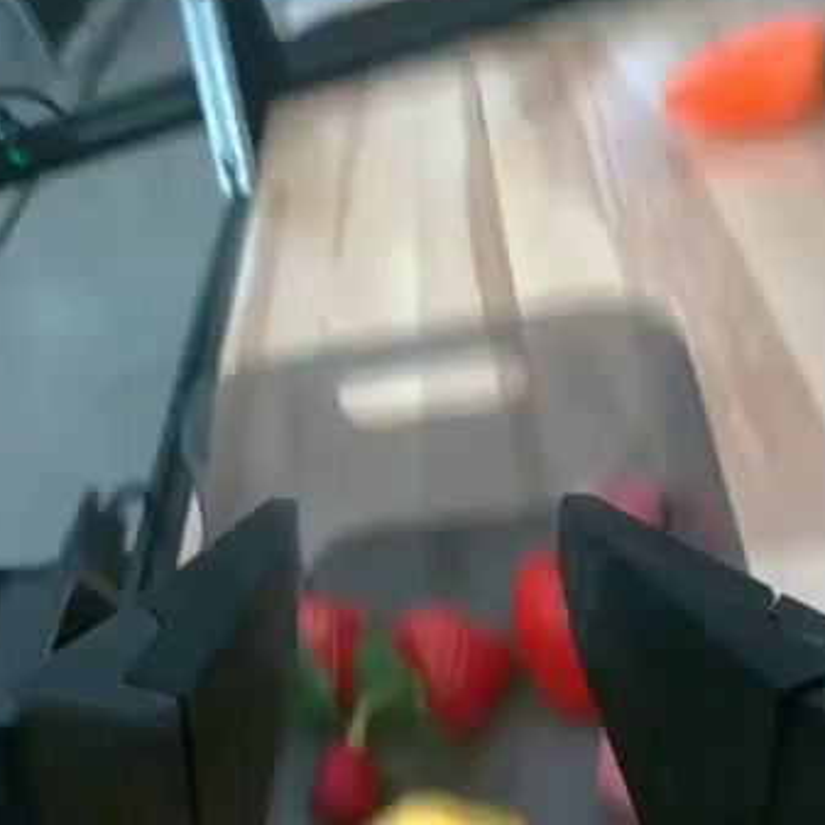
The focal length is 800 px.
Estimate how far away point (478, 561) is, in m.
0.258
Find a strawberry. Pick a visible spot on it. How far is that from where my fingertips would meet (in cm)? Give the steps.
Where the fingertips would meet: at (432, 525), depth ≈ 10.9 cm
Strawberry: at (454, 649), depth ≈ 21.4 cm
Forward = object depth - fingertip depth = 21.4 - 10.9 = 10.5 cm
Right of the fingertips ≈ 1.6 cm
Down from the fingertips ≈ 5.2 cm
Straight-line distance = sqrt(forward^2 + right^2 + down^2) = sqrt(10.5^2 + 1.6^2 + 5.2^2) = 11.8 cm
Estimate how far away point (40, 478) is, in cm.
168.4
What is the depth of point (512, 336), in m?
0.217
